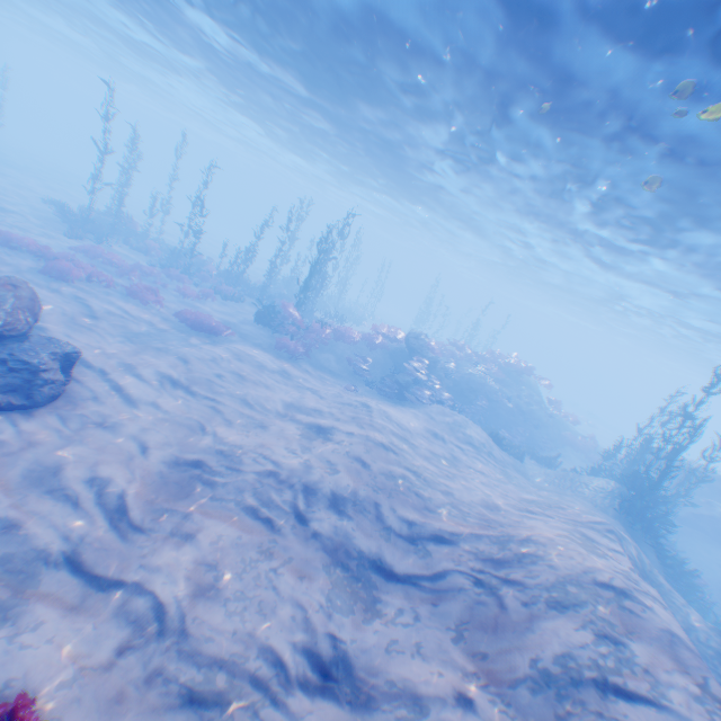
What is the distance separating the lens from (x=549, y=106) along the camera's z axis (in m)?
10.9

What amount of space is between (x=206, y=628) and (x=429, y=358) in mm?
17883

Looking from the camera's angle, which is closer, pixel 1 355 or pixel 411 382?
pixel 1 355

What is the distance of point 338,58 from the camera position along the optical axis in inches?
566

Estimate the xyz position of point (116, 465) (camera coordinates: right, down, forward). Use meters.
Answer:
(-5.15, 2.22, 7.61)

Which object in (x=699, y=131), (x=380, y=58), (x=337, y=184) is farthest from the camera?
(x=337, y=184)

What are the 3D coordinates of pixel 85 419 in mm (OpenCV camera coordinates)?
(-6578, 1412, 8609)

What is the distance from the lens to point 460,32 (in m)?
9.84

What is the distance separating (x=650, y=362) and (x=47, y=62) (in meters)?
131

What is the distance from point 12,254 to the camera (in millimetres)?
15266

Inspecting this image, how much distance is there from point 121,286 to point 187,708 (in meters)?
17.9

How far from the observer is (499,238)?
102 ft

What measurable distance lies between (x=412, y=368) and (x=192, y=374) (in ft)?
38.2

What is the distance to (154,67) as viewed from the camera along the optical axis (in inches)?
1212

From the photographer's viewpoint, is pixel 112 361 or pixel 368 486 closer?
pixel 368 486

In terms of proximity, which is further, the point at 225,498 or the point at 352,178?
the point at 352,178

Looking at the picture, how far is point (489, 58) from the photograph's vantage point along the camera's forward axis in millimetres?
10273

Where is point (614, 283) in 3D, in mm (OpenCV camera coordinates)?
(19302, -5863, 27391)

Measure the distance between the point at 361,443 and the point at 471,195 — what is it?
19.3m

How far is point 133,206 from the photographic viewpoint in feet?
135

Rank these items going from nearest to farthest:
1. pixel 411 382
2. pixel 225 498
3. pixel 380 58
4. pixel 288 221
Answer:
pixel 225 498
pixel 380 58
pixel 411 382
pixel 288 221

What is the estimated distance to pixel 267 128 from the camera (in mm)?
33156

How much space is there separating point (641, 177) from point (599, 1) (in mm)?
7130
